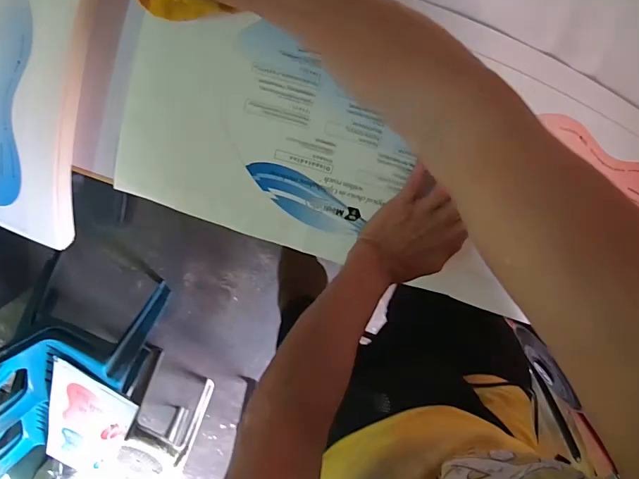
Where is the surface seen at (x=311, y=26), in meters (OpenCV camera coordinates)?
(-0.004, -0.147, 0.274)

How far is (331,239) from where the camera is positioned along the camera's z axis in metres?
0.51

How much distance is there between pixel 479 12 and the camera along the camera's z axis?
0.38 metres

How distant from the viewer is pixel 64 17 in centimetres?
35.6

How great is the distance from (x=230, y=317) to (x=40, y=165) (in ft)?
3.88

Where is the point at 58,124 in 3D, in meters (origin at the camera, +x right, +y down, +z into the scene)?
(-0.291, -0.130, 0.409)

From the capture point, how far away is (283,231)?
0.50 m

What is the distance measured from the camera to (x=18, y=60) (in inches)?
14.68

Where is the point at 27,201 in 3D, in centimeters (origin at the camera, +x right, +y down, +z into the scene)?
(-37.3, -4.9, 46.1)

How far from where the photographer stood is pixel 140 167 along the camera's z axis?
474mm

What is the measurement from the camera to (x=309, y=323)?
0.36m

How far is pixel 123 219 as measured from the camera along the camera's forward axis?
1.36 m

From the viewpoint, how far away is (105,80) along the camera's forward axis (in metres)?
0.42
